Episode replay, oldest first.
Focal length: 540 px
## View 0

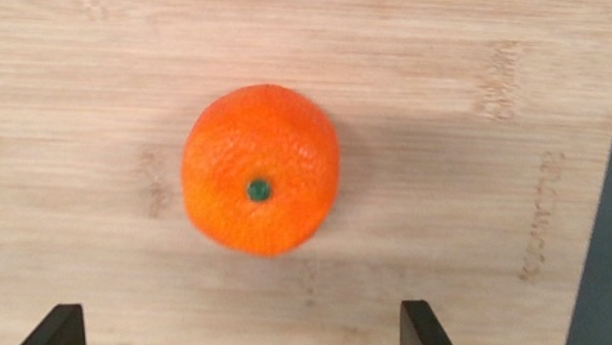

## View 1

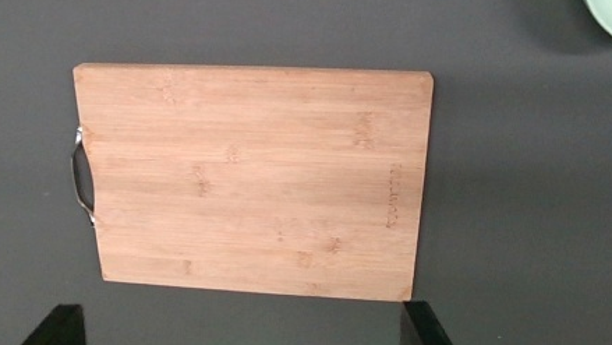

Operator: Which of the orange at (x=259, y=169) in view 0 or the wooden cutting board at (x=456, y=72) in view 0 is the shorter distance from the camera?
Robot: the orange
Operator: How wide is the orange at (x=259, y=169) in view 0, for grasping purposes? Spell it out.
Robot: six centimetres
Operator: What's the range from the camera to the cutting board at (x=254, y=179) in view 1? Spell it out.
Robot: fifty-two centimetres
